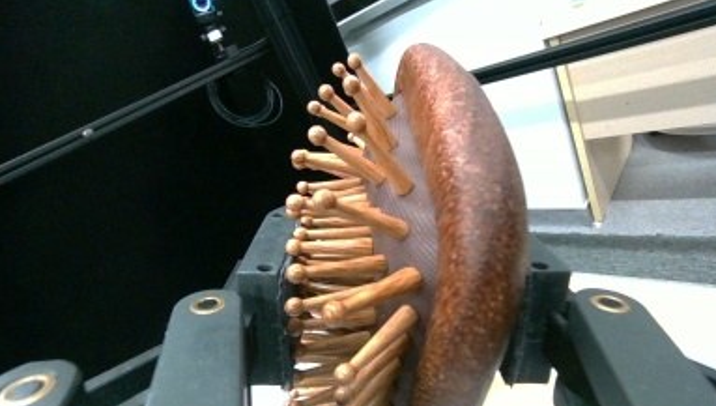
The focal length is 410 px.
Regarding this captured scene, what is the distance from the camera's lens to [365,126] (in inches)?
3.58

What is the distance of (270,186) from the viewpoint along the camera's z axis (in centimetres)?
151.2

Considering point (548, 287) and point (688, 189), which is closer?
point (548, 287)

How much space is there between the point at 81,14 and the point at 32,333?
86.7cm

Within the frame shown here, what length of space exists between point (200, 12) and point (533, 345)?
1.457m

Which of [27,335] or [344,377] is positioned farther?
[27,335]

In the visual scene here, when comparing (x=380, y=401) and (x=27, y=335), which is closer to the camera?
(x=380, y=401)

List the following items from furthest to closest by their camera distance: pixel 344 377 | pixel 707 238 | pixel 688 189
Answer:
pixel 688 189 → pixel 707 238 → pixel 344 377

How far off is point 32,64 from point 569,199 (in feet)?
5.488

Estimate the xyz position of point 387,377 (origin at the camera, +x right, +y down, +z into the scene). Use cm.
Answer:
(0.6, 3.5, 8.2)

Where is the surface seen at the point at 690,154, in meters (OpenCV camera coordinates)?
(1.231, -0.179, 1.519)

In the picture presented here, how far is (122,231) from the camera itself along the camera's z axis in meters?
1.178

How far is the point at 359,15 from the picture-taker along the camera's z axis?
1.468 m

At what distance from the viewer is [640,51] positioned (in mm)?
1106

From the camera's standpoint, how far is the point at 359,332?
8.9 cm

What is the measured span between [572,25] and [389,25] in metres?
0.596

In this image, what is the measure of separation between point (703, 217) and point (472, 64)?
2.785 ft

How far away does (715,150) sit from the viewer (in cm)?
148.2

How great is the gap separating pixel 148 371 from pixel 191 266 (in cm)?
136.8

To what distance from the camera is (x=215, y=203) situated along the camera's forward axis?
1376 mm

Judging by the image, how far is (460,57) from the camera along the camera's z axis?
53.57 inches

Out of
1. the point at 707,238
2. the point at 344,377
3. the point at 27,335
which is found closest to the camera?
the point at 344,377

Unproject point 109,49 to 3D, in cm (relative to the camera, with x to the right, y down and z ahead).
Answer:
(-70.9, -43.7, 114.3)
